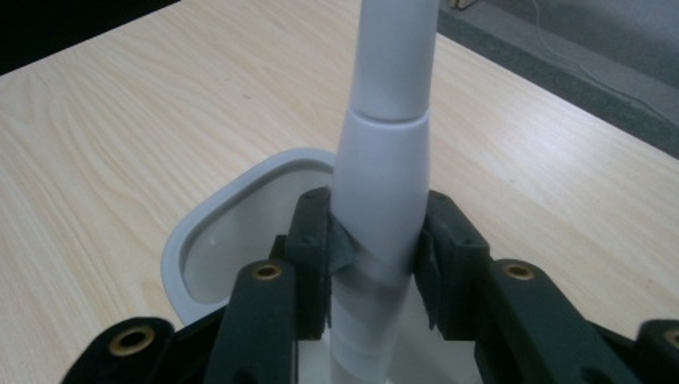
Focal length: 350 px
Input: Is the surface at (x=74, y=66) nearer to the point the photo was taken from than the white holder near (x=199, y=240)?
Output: No
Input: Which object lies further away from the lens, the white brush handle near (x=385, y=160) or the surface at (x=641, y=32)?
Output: surface at (x=641, y=32)
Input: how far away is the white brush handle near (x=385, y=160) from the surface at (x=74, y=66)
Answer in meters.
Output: 0.393
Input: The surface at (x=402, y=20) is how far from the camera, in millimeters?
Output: 68
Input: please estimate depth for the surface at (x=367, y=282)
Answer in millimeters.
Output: 96
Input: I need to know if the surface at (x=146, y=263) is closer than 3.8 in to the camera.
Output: No
